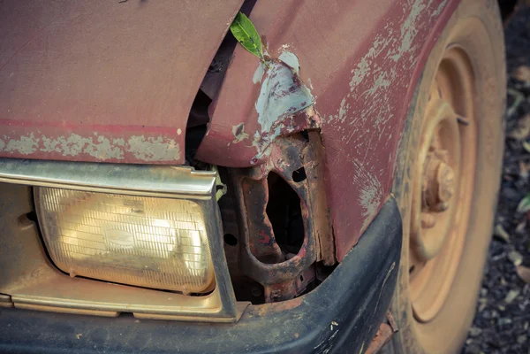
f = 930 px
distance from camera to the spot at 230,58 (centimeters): 102.0
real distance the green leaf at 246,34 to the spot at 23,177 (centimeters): 29.1
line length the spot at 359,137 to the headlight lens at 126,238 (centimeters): 30.0
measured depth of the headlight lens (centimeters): 105.4
